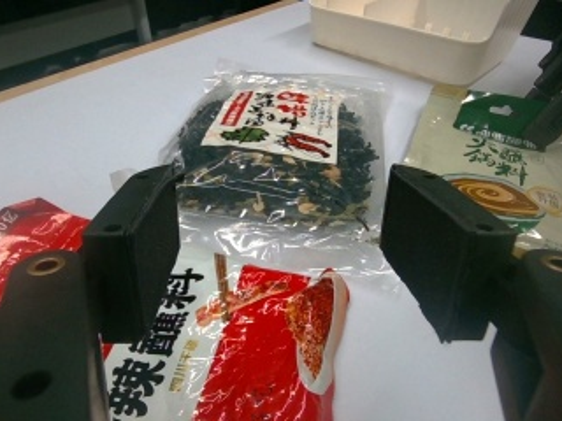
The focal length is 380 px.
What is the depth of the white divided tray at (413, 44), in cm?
42.8
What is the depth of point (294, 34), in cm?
54.1
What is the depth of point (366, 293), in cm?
22.0
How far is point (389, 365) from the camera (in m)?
0.189
